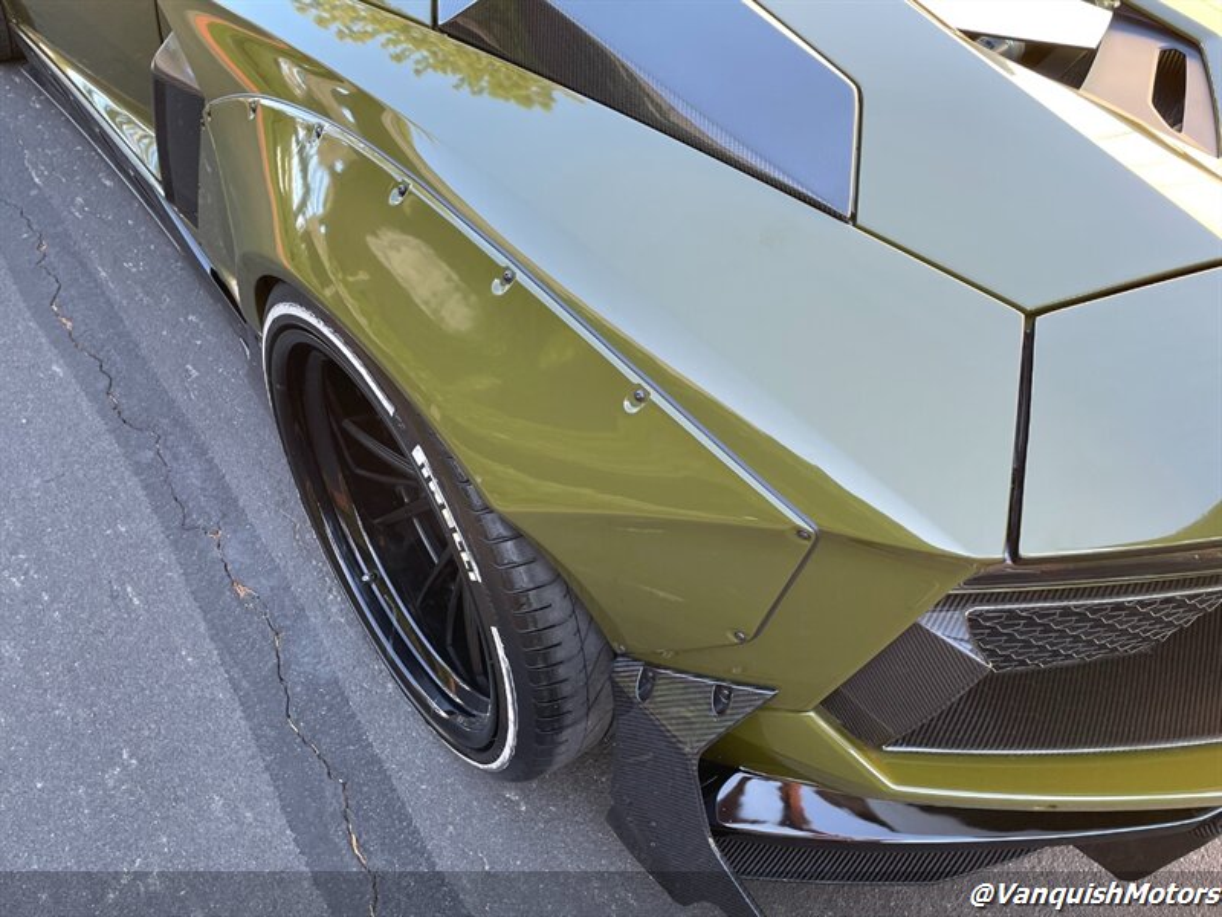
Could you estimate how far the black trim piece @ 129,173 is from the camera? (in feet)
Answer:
Looks like 8.9 ft.
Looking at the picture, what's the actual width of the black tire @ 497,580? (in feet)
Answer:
Something like 0.7 ft.
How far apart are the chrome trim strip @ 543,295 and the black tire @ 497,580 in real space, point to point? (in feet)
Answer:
Approximately 1.1 ft.
